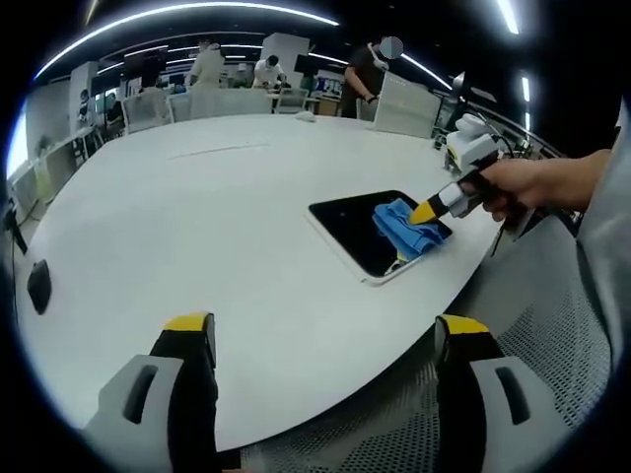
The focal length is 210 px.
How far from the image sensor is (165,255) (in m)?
0.21

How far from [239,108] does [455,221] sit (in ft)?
3.78

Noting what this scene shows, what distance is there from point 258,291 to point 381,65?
1.90 metres

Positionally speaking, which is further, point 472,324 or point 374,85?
point 374,85

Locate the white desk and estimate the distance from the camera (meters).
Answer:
[197, 207], 0.298 meters

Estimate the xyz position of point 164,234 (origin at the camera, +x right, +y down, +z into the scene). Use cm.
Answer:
(-23.6, -1.0, 24.1)

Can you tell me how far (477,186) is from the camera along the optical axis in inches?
8.73

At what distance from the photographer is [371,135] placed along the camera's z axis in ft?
2.99

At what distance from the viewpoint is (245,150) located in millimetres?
524

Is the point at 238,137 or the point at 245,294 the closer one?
the point at 245,294

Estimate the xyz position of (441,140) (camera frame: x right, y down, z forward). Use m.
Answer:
(0.761, -0.652, 1.086)

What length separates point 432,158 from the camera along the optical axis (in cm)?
84.1

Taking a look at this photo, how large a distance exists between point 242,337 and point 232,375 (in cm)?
4.0

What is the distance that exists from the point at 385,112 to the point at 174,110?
1.72 m

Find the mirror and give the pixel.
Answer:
[360,229]

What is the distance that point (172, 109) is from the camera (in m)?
1.17

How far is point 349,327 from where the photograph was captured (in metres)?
0.20

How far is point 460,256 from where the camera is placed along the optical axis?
311 millimetres
